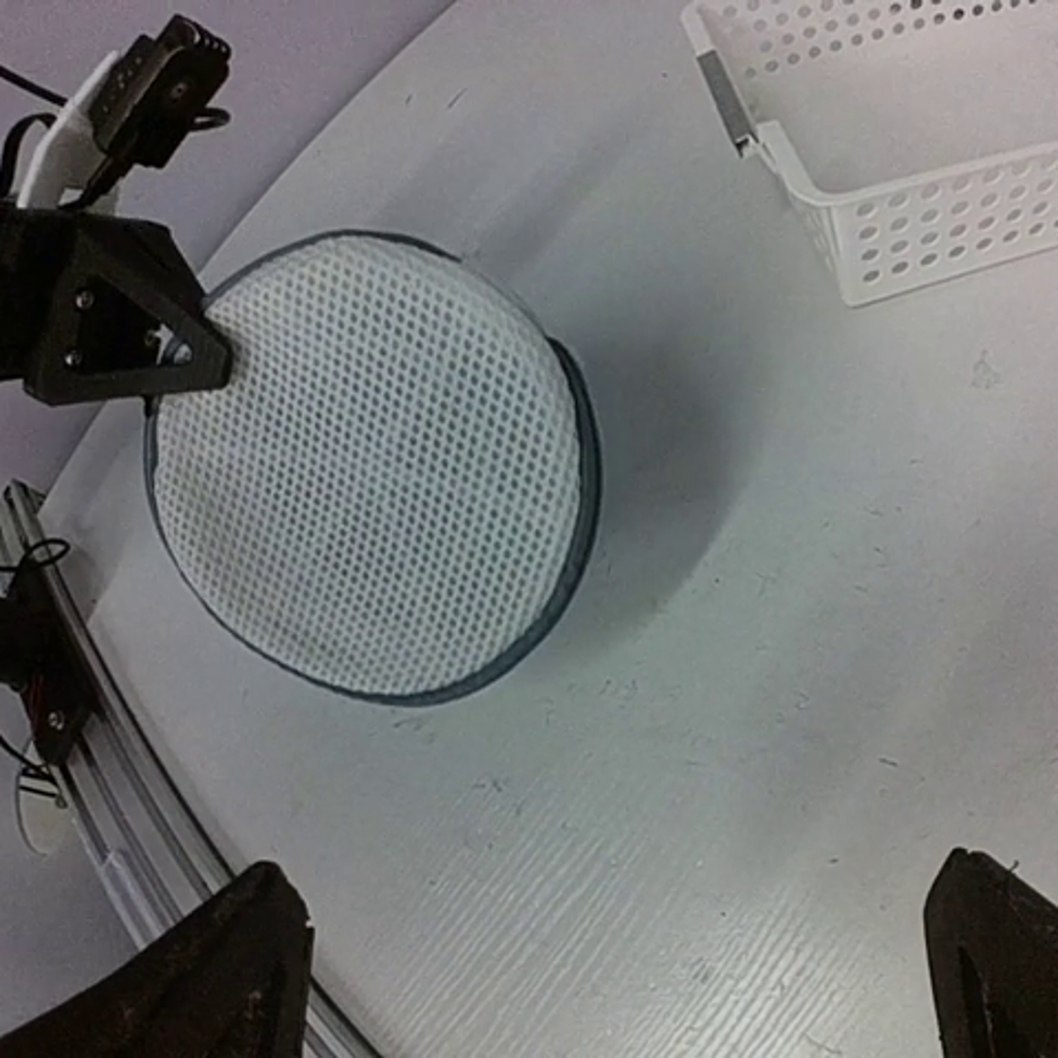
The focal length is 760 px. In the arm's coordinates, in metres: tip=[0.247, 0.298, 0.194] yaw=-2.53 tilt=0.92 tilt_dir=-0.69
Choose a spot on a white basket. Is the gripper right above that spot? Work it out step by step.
White basket: at (944, 137)
Going straight down, the gripper lands at: (797, 864)
Gap right in the picture ≈ 0.133 m
Gap up in the picture ≈ 0.361 m
Picture right, in the arm's axes = (cos(yaw), sin(yaw)) = (cos(-2.53), sin(-2.53)) = (-0.819, -0.574)
Picture up, in the arm's axes = (-sin(yaw), cos(yaw)) = (0.574, -0.819)
Move = gap right × picture right + gap up × picture up = 0.133 × (-0.819, -0.574) + 0.361 × (0.574, -0.819) = (0.098, -0.372) m
Target = tip + move = (0.247, 0.298) + (0.098, -0.372) = (0.345, -0.074) m
Length of the move = √(0.098² + (-0.372)²) = 0.385 m
Lined up (within 0.02 m)? 0.385 ≥ 0.02, so no
